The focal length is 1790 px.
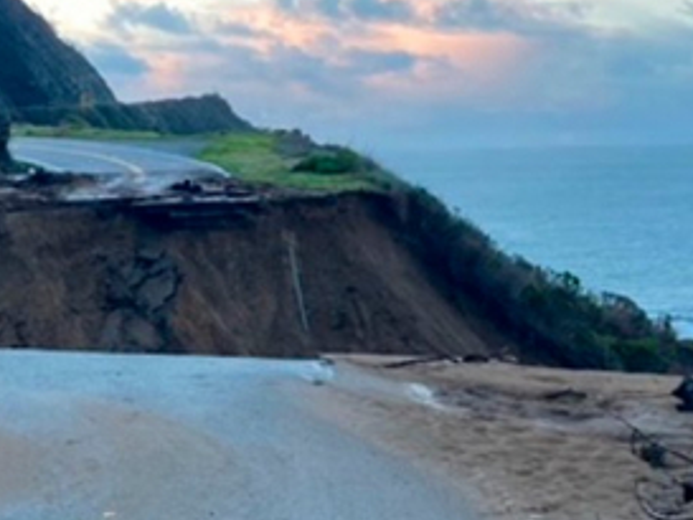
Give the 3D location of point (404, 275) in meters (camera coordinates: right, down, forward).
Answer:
(1.15, 0.31, 36.13)

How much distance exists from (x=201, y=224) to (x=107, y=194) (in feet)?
8.56

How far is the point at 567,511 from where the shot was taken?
9408mm

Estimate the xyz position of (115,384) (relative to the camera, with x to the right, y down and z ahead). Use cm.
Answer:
(-172, 93, 1324)

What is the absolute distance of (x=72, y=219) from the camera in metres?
32.4

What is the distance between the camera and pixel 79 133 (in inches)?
2565

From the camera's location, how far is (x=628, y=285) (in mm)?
59292

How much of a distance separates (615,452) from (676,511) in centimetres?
205

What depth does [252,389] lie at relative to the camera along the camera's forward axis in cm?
1354

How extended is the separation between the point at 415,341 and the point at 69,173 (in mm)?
10823

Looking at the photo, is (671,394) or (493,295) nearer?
(671,394)

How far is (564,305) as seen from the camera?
3690cm

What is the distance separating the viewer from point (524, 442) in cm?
1180

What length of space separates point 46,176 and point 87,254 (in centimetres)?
682

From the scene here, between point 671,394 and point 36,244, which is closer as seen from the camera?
point 671,394

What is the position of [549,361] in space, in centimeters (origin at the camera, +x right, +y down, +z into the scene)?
(395, 199, 3569)

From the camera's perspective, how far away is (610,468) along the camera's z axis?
425 inches

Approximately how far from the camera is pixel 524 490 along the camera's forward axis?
32.8ft

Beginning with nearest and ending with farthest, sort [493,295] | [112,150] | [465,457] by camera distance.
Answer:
[465,457] → [493,295] → [112,150]

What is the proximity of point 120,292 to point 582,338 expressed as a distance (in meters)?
9.69

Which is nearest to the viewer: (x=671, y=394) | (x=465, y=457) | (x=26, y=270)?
(x=465, y=457)

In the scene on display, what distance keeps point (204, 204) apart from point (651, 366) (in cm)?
899
